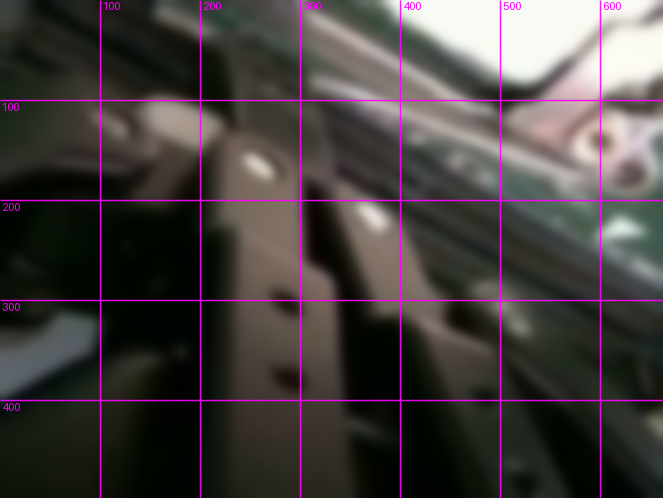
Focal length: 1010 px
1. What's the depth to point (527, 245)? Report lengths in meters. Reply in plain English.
Somewhere near 0.184 meters.
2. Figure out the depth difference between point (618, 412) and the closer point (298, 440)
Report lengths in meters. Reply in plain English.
My estimate is 0.036 meters.
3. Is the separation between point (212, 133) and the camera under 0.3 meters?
yes
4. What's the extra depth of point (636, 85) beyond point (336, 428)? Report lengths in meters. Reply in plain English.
Close to 0.077 meters.
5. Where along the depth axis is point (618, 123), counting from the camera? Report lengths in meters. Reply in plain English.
Looks like 0.161 meters.
